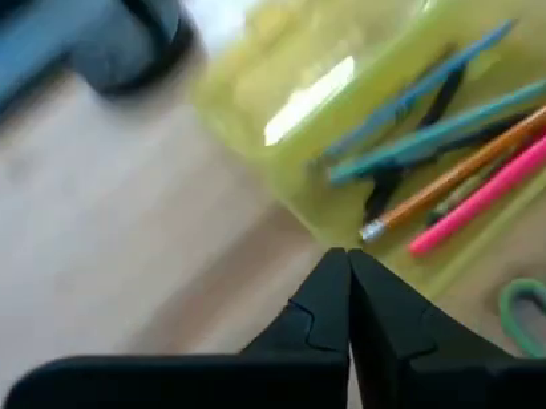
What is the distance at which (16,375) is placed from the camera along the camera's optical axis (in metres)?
0.34

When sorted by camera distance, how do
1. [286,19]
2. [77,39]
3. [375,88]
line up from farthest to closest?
[77,39], [286,19], [375,88]

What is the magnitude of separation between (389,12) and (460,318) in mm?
258

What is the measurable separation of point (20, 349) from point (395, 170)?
31.7cm

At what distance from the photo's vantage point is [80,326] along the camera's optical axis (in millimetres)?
341

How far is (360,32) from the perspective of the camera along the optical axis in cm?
36.0

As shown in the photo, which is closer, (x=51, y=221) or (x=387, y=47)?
(x=387, y=47)

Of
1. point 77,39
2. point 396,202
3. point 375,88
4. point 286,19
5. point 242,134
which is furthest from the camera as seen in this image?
point 77,39

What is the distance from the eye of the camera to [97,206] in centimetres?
38.7

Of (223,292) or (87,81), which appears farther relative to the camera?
(87,81)

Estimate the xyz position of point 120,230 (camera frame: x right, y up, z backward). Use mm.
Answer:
(-125, -21, -367)

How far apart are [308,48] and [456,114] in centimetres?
14.7

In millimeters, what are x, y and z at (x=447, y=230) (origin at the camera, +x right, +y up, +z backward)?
(108, -16, -257)

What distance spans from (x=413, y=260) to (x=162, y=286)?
18.3 centimetres

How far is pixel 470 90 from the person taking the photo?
29.8cm

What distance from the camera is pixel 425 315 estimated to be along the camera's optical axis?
0.07 meters

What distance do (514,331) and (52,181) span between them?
1.325 feet

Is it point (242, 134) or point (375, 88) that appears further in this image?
point (242, 134)

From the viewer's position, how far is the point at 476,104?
0.959 feet

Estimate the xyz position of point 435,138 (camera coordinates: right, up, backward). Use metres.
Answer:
(0.109, 0.044, -0.278)

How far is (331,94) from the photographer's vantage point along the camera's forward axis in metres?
0.34

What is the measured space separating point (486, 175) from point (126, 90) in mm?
338

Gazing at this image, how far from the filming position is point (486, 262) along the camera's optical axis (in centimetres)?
24.9
